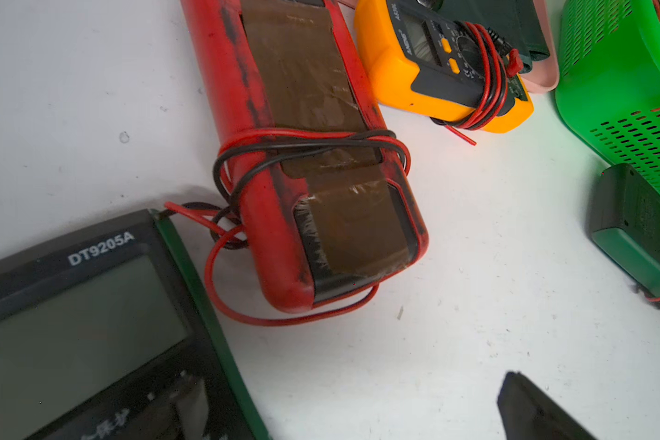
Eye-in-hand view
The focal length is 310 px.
Operator: Would a right-to-left scan of this photo reach the red face-down multimeter seen at (329, 215) before the dark meter seen at (82, 389)?
Robot: yes
Operator: Were the red face-down multimeter seen at (329, 215) swapped with the dark meter seen at (82, 389), would the red face-down multimeter seen at (329, 215) move toward the left side of the frame?
Robot: yes
Operator: If fog creeps into the image from the top edge, which of the red face-down multimeter seen at (329, 215) or the dark meter seen at (82, 389) is swallowed first?
Robot: the red face-down multimeter
